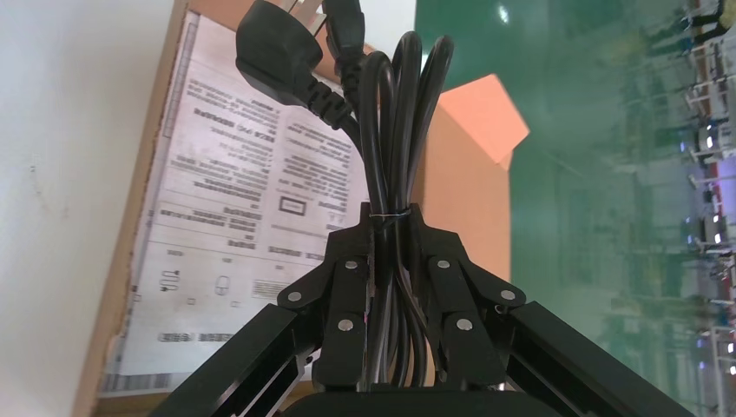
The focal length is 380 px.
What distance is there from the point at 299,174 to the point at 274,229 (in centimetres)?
4.2

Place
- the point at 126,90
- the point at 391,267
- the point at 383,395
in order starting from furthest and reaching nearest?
1. the point at 126,90
2. the point at 391,267
3. the point at 383,395

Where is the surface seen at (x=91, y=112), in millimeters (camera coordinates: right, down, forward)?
(-131, -47, 176)

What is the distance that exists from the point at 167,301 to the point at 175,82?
0.117 meters

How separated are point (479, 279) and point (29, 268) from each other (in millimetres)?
182

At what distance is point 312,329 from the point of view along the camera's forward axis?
3.96 inches

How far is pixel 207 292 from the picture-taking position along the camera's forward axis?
0.209 meters

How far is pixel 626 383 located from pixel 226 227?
0.199m

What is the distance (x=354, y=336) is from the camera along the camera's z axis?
84mm

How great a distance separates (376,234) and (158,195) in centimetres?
12.9

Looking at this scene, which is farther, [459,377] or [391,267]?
[391,267]

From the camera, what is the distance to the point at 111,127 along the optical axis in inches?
7.16

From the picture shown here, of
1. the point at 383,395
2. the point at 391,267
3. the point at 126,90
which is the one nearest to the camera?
the point at 383,395

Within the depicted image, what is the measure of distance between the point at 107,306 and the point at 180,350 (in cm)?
4.3

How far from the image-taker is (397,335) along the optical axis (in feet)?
0.445

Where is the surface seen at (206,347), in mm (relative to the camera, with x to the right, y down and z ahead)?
(-90, 74, 206)

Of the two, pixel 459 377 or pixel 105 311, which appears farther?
pixel 105 311

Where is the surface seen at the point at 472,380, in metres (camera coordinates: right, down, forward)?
(0.020, 0.032, 0.073)

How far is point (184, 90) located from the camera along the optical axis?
0.208 meters

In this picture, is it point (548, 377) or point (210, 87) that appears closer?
point (548, 377)

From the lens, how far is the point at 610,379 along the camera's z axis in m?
0.075

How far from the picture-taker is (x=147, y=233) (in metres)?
0.191

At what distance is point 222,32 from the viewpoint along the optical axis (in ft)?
0.745
